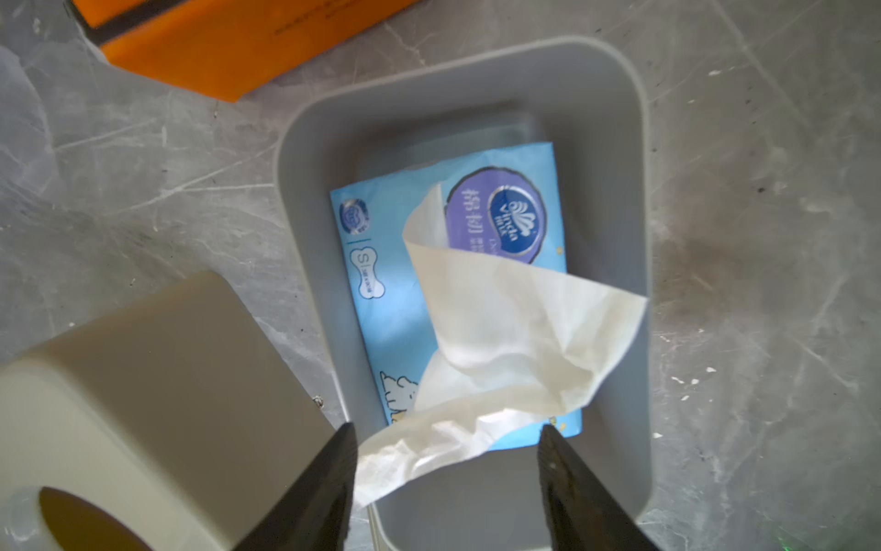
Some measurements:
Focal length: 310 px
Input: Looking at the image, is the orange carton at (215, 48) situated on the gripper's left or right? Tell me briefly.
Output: Pretty sure it's left.
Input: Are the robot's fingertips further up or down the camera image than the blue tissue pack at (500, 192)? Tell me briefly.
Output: In the camera image, the robot's fingertips appear further down.
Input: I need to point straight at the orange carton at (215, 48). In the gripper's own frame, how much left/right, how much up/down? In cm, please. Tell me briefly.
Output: Move 9 centimetres left and 11 centimetres up.
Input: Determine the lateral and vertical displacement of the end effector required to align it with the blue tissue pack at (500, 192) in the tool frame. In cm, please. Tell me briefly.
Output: That's 2 centimetres right and 6 centimetres up.
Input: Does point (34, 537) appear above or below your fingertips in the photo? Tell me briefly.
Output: In the photo, point (34, 537) is below the fingertips.
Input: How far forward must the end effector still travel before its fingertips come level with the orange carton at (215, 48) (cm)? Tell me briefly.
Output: Around 8 centimetres forward.
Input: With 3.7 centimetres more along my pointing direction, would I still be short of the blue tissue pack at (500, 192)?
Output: yep
